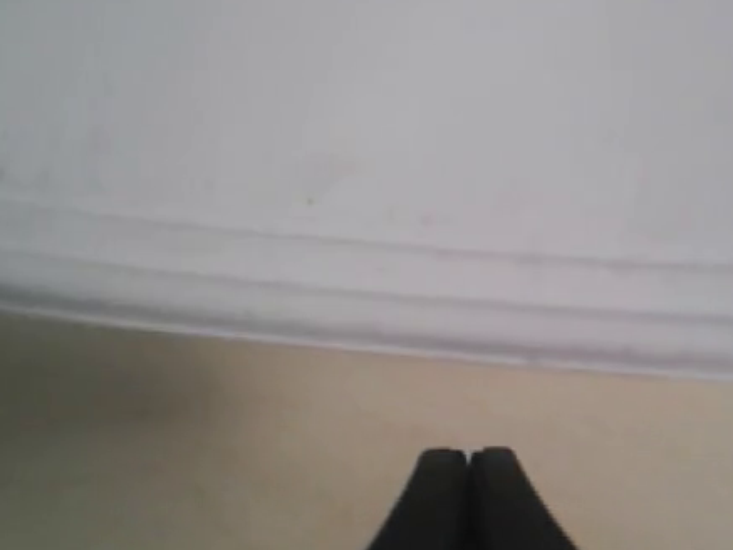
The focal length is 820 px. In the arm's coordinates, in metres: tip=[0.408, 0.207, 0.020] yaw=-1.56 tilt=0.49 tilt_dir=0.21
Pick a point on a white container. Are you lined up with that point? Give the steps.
White container: pixel (621, 140)
Where the gripper would land: (487, 477)
Gap right in the picture ~ 0.028 m
Gap up in the picture ~ 0.070 m
Picture right, in the arm's axes = (cos(yaw), sin(yaw)) = (cos(-1.56), sin(-1.56)) = (0.011, -1.000)
Picture up, in the arm's axes = (-sin(yaw), cos(yaw)) = (1.000, 0.011)
Move = gap right * picture right + gap up * picture up = 0.028 * (0.011, -1.000) + 0.070 * (1.000, 0.011) = (0.070, -0.027) m
Goal = tip + move = (0.408, 0.207) + (0.070, -0.027) = (0.478, 0.180) m
Length of the move = sqrt(0.070**2 + (-0.027)**2) = 0.075 m
Lined up (within 0.02 m)? 0.075 >= 0.02, so no
